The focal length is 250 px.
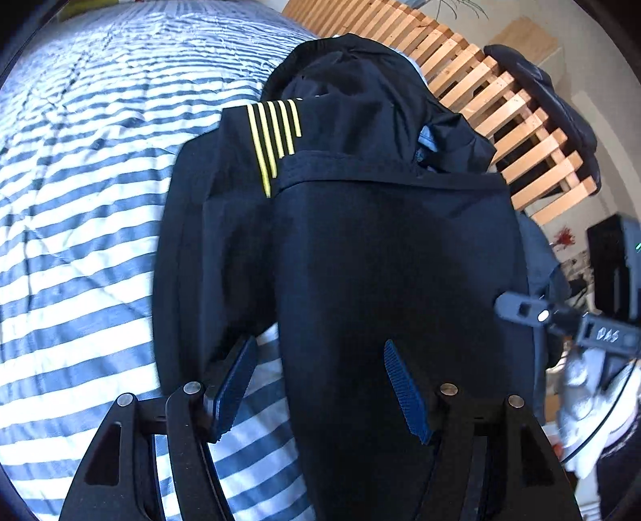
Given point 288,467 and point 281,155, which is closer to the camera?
point 288,467

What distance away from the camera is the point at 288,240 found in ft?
0.438

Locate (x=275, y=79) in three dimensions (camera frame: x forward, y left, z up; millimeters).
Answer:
(193, 44, 180)

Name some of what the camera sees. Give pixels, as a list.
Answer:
- blue-and-white striped bedspread [78,199]

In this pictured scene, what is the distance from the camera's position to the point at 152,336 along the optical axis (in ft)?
0.319

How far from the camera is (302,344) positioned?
0.418 ft

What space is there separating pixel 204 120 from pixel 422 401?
235mm

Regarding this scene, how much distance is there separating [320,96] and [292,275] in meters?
0.137

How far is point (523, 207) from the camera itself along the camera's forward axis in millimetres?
377

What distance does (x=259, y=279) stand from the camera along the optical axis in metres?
0.132

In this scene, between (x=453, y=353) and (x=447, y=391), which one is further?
(x=453, y=353)

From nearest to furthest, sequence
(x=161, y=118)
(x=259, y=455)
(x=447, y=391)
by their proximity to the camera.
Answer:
1. (x=447, y=391)
2. (x=259, y=455)
3. (x=161, y=118)

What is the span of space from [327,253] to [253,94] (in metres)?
0.201

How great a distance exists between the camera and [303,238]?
0.132m

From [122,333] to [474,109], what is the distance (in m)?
0.654

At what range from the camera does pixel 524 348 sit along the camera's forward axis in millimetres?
158

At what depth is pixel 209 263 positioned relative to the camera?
12.0cm

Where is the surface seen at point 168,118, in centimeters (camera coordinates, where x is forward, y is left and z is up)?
(15.4, 12.6, 12.0)
